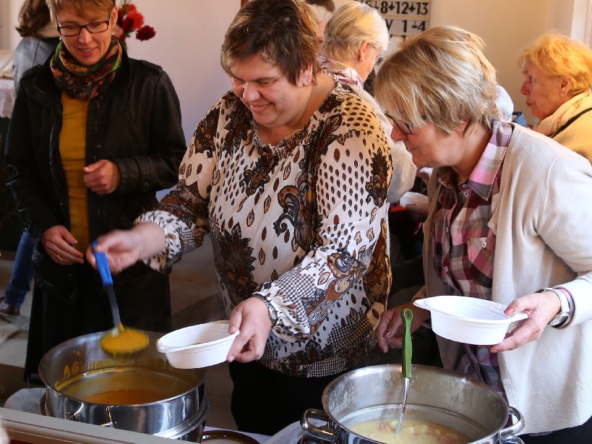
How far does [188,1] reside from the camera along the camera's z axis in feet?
22.0

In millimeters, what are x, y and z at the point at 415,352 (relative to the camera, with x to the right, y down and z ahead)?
(395, 431, 2801)

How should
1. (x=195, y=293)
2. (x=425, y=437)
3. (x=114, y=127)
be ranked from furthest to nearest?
(x=195, y=293), (x=114, y=127), (x=425, y=437)

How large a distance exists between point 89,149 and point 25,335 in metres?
2.30

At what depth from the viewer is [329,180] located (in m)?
1.76

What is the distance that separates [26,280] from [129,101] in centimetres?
243

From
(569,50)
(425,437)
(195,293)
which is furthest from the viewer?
(195,293)

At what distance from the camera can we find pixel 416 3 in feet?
19.4

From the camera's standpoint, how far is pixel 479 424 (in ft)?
5.12

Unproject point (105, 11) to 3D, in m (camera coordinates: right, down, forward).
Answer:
(-0.54, -0.60, 2.32)

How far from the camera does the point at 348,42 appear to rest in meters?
3.47

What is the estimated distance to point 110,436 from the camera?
1.38m

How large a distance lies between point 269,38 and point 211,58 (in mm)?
5148

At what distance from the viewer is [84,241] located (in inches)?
99.4

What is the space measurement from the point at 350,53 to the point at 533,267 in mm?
2037

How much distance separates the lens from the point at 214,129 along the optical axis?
2.02 meters

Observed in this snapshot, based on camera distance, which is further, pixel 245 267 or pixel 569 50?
pixel 569 50

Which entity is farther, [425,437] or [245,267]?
[245,267]

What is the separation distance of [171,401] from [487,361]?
67 cm

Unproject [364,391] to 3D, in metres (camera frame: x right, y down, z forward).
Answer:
(0.13, 0.32, 1.58)

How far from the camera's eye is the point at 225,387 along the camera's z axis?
12.8 feet

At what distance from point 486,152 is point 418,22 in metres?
4.52

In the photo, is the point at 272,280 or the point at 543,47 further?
the point at 543,47
